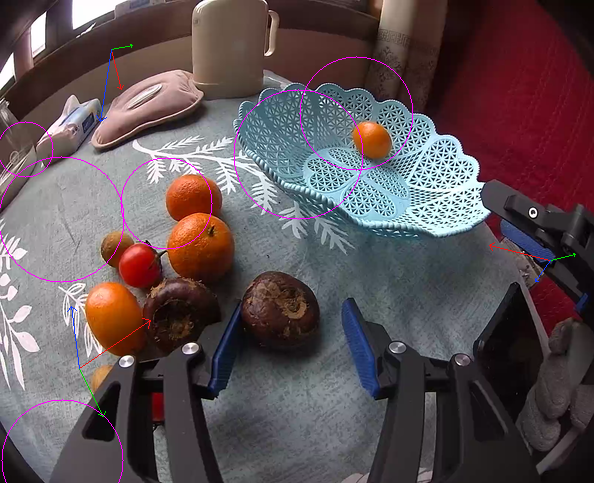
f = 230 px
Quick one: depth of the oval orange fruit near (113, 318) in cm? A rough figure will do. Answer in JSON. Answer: {"answer_cm": 8}
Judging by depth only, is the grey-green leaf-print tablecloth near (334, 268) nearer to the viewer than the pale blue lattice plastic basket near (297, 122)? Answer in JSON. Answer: {"answer": true}
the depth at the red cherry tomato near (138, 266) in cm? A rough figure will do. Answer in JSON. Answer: {"answer_cm": 11}
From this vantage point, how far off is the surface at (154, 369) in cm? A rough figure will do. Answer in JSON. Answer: {"answer_cm": 7}
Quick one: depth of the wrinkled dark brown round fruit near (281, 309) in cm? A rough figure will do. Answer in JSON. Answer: {"answer_cm": 10}
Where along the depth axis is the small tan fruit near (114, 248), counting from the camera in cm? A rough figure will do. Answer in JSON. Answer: {"answer_cm": 11}
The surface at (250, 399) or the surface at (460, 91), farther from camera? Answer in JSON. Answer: {"answer": "surface at (460, 91)"}
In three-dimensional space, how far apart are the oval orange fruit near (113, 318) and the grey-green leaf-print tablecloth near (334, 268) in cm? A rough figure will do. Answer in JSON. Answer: {"answer_cm": 13}
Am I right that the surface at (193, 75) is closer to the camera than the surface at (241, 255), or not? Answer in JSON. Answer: {"answer": false}
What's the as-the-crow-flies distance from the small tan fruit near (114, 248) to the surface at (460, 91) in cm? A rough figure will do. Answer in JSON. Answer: {"answer_cm": 109}
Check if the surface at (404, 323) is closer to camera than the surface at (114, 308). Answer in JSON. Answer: {"answer": false}
